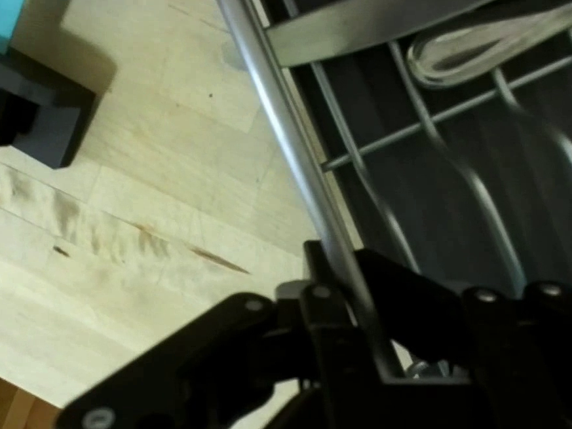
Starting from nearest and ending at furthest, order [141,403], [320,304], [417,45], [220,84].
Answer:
[141,403] → [320,304] → [417,45] → [220,84]

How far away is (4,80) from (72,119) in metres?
0.038

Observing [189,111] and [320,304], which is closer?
[320,304]

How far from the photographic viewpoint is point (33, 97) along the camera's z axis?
206 millimetres

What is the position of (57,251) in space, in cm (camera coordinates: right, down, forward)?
(-12.6, 2.1, 25.7)

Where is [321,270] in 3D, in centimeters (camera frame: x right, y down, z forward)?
(1.0, 1.7, 14.3)

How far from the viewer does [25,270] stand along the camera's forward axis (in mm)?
259

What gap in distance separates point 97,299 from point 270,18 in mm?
172

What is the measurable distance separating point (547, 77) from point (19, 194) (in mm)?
268

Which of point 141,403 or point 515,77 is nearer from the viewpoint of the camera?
point 141,403

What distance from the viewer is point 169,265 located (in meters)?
0.254

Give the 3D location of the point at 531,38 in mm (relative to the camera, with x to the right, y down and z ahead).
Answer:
(102, -73, 208)

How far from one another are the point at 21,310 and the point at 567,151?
0.940 feet

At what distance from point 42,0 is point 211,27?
92 millimetres

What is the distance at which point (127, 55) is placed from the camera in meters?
0.246

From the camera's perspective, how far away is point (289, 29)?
0.205 meters

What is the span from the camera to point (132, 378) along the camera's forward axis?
9.0 centimetres

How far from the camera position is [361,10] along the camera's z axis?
205mm

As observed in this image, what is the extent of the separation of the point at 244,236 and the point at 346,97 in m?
0.086

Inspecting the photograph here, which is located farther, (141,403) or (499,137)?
(499,137)

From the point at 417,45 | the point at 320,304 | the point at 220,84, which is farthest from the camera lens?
the point at 220,84

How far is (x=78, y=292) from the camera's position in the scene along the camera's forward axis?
0.846 feet

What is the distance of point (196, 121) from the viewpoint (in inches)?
9.74
